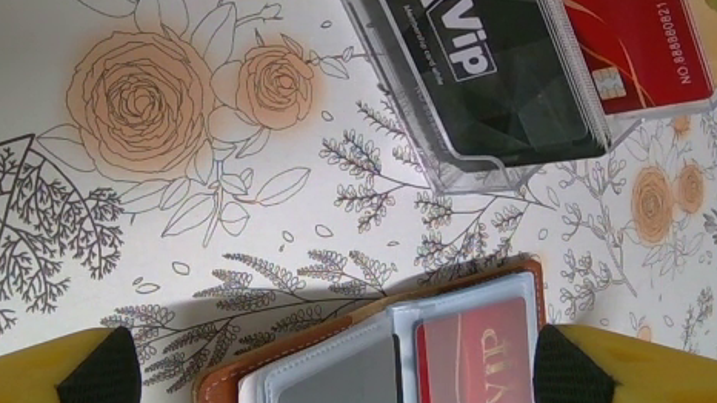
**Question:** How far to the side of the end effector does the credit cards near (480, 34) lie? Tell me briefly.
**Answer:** Best guess: 1.8 in right.

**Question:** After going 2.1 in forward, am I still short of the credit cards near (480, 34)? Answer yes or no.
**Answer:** yes

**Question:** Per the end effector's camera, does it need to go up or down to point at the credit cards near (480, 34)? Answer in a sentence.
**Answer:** Go up.

